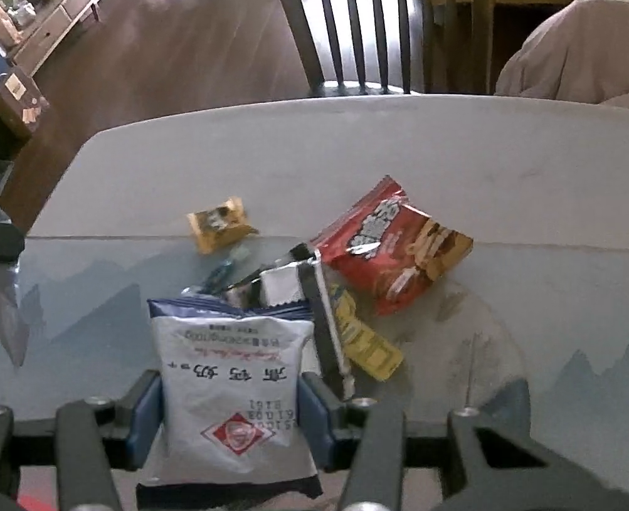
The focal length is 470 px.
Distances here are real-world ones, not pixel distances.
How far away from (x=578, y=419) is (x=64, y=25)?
298.7cm

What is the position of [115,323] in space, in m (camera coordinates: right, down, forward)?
(-0.183, 0.063, 0.401)

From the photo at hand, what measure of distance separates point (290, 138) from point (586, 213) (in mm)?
306

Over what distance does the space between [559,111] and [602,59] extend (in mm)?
226

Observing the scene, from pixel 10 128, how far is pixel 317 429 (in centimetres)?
244.4

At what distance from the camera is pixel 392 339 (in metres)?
0.347

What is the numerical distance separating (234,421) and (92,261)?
384 mm

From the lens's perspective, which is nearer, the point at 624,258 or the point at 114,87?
the point at 624,258

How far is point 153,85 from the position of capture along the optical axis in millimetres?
2024

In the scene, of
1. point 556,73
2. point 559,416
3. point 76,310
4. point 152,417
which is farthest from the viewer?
point 556,73

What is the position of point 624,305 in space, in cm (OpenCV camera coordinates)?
(25.6, 3.7, 31.8)

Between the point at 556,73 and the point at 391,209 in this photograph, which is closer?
the point at 391,209

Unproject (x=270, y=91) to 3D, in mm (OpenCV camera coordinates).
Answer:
(-159, -652, 1777)

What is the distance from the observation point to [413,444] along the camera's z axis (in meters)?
0.092

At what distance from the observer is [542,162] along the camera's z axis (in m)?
0.405

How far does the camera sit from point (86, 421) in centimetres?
7.9

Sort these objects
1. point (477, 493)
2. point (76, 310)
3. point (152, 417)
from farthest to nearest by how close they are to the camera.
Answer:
point (76, 310) → point (152, 417) → point (477, 493)

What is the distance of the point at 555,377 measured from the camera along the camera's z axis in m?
0.305

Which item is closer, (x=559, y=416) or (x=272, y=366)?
(x=272, y=366)

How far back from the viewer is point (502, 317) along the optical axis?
1.110ft

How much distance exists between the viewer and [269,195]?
44.6 cm

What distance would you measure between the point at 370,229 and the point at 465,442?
29.9 centimetres

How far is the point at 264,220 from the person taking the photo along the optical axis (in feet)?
1.417
